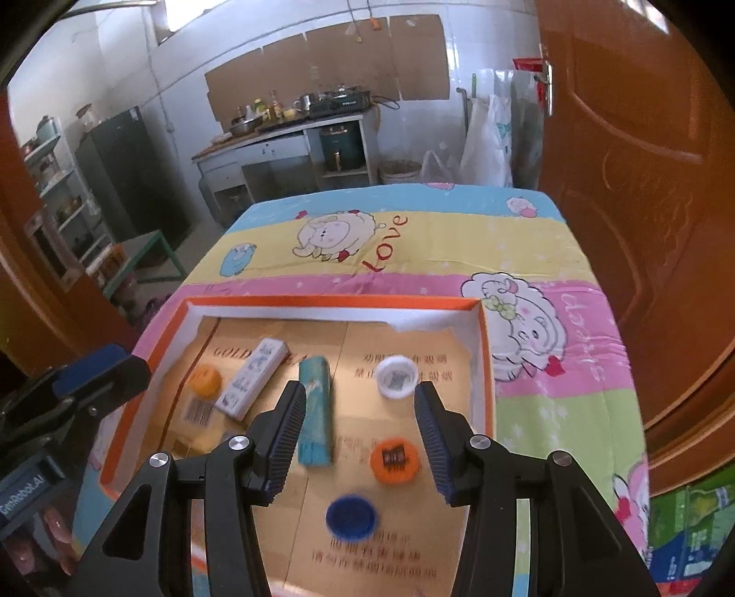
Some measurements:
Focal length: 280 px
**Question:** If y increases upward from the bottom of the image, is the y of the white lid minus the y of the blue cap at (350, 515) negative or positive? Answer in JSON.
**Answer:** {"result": "positive"}

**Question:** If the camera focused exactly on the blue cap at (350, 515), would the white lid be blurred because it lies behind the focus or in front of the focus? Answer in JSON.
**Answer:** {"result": "behind the focus"}

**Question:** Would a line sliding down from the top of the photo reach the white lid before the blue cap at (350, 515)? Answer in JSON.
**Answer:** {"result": "yes"}

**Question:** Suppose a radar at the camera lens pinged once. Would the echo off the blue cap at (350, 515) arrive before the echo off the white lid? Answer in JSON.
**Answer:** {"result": "yes"}

